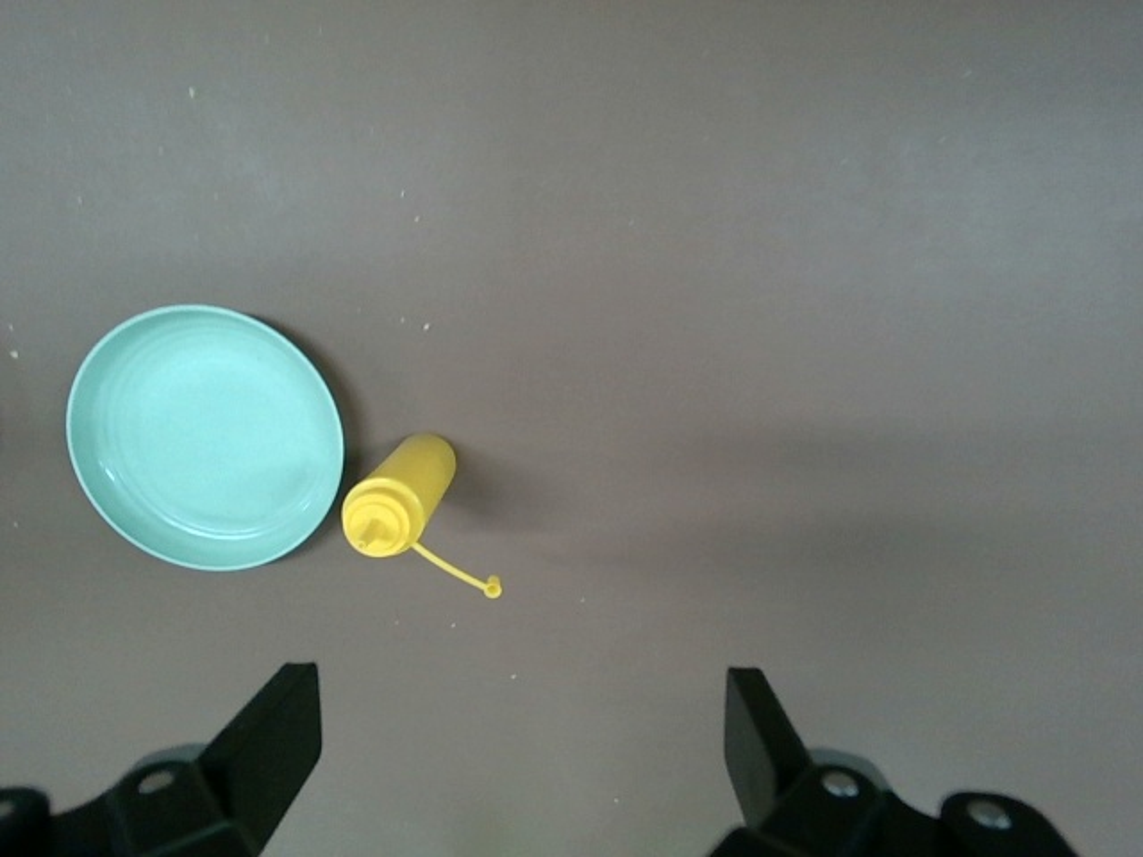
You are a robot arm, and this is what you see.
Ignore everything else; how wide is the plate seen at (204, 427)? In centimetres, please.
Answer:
19.9 cm.
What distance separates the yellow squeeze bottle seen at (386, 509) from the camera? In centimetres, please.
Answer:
38.3 cm.
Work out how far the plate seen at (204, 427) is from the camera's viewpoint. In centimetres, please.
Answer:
51.9 cm.
